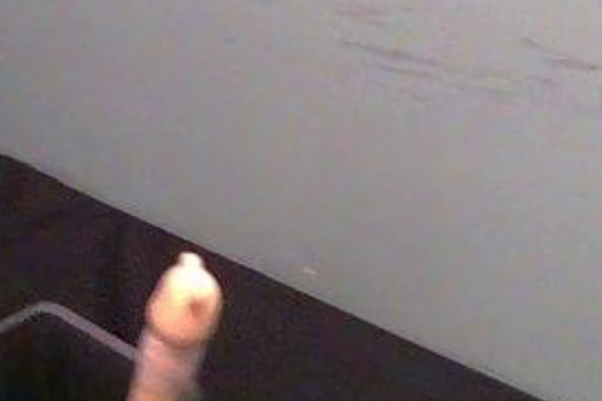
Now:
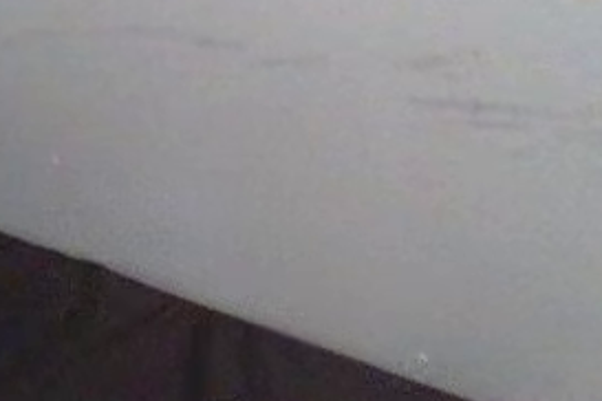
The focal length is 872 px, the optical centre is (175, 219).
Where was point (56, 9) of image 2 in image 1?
out of view
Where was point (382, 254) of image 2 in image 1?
[292, 177]
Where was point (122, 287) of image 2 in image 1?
[44, 184]
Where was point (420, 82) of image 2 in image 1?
[352, 28]
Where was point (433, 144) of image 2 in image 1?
[353, 83]
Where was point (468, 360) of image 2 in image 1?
[349, 277]
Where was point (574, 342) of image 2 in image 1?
[440, 267]
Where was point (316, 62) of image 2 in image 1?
out of view
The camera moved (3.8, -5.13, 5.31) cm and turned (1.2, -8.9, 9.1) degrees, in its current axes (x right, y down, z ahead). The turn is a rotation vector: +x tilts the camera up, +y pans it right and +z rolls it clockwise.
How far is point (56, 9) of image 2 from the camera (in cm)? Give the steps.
In image 1: out of view, so can't triangulate
Depth by eye: about 56.3 cm
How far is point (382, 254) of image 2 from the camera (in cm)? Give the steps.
In image 1: (292, 177)
Lens distortion: small
Without the rotation = (292, 177) rotated by (-1.2, 8.9, -9.1) degrees = (426, 165)
Shift in y = 165 - 254 = -89 px
Pixels from centre = 165 - 219 = -54 px
Depth = (focal length * move down - pixels from centre * move ahead) / shift = (872 * (-5.13) - (-54) * 5.31) / (-89) = (-4473.36 - (-286.74)) / (-89) = -4186.62 / (-89) = 47.0 cm
